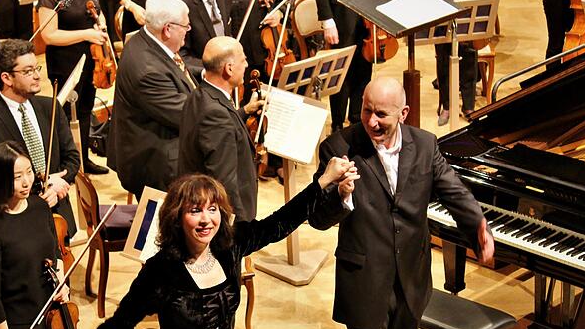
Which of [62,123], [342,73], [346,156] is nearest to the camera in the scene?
[346,156]

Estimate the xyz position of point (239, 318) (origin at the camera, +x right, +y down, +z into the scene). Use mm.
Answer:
(-254, 740, 10956)

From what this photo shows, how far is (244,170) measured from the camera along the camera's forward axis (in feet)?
30.6

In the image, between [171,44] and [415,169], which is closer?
[415,169]

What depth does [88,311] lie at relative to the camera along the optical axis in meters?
11.0

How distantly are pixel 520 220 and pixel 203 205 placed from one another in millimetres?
2573

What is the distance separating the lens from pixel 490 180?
928 centimetres

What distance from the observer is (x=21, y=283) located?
323 inches

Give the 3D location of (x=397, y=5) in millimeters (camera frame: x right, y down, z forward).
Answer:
(483, -733, 10519)

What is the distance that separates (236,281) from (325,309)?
151 inches

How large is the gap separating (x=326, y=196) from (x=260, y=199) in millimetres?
5857

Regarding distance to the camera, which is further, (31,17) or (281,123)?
(31,17)

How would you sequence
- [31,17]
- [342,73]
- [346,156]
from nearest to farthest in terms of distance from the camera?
[346,156] → [342,73] → [31,17]

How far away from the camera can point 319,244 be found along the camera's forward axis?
12.2m

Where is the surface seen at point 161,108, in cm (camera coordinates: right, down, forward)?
(-58, -25, 1010)

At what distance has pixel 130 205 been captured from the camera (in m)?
10.8

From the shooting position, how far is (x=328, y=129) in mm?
15027

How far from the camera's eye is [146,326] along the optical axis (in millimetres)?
10762

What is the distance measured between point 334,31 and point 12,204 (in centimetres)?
556

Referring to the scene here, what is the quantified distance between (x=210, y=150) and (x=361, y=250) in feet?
3.51

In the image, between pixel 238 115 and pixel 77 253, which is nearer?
pixel 238 115

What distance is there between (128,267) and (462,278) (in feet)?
8.27

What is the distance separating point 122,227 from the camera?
10.5 m
